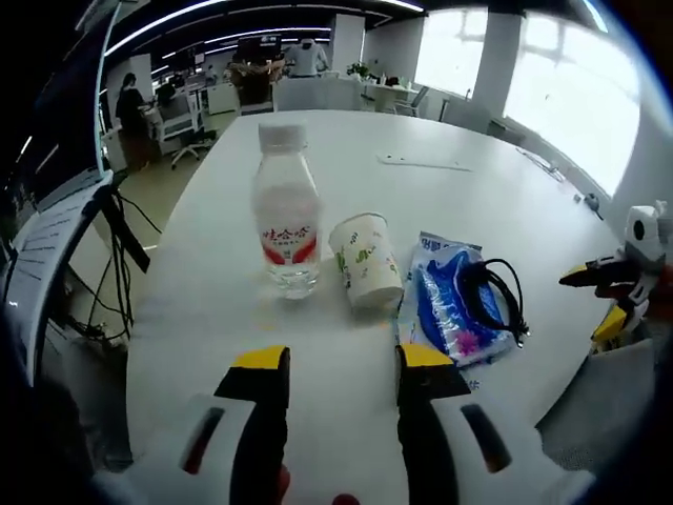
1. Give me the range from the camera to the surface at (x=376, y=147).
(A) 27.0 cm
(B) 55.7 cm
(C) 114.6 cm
(B)
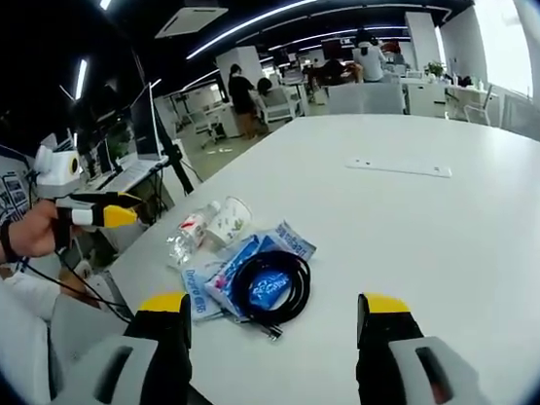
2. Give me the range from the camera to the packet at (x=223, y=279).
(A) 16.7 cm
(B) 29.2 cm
(B)
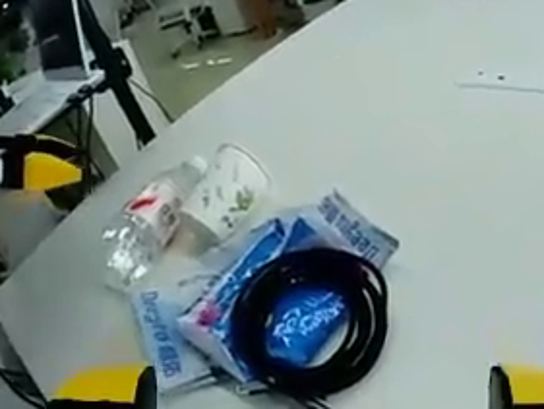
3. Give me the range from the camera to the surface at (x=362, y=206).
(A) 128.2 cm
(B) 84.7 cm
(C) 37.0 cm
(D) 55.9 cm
(C)
